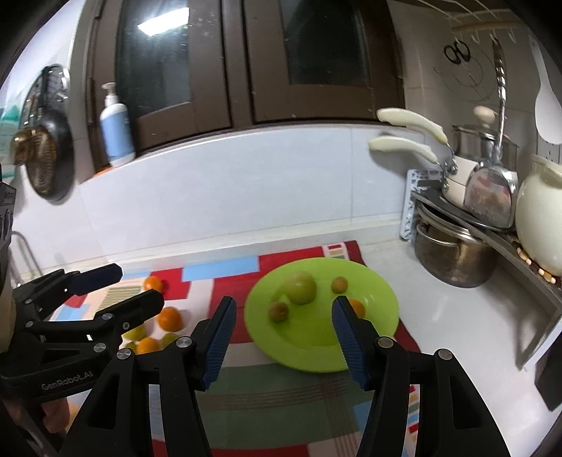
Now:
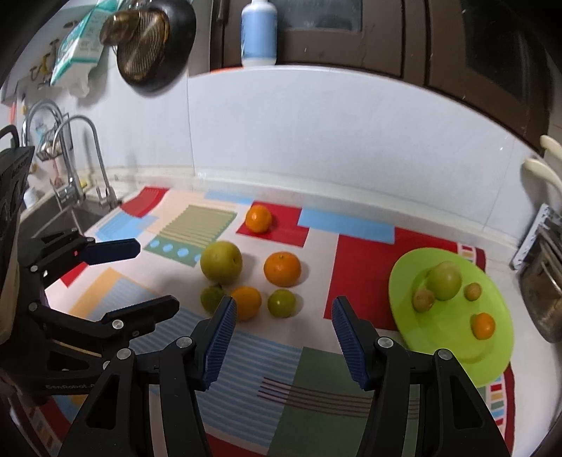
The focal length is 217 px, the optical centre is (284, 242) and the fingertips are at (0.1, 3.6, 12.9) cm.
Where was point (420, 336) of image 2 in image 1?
[279, 344]
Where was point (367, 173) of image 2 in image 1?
[221, 222]
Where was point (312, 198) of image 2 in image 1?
[189, 256]
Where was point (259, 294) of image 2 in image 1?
[154, 341]
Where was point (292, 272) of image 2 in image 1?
[174, 320]
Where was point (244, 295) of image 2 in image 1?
[146, 344]
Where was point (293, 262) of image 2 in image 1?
[171, 313]
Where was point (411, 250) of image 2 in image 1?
[271, 271]
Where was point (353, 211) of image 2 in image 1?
[222, 255]
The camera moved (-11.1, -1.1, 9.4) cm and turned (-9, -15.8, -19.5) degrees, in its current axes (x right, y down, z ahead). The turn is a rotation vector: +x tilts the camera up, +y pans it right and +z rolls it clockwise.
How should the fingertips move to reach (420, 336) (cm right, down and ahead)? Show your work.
In image 1: (279, 344)
Lens distortion: too large to triangulate
Estimated depth ~ 17.8 cm
Right of the camera ~ 14.2 cm
Down from the camera ~ 9.8 cm
Offset = (right, down, depth) - fingertips = (14.2, 9.8, 17.8) - (0.1, 3.6, 12.9) = (14.1, 6.2, 4.9) cm
Between the fingers? no
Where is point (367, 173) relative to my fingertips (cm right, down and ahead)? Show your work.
In image 1: (221, 222)
Lens distortion: too large to triangulate
Estimated depth ~ 31.4 cm
Right of the camera ~ 13.1 cm
Down from the camera ~ -10.8 cm
Offset = (right, down, depth) - fingertips = (13.1, -10.8, 31.4) - (0.1, 3.6, 12.9) = (13.0, -14.4, 18.5) cm
Between the fingers? no
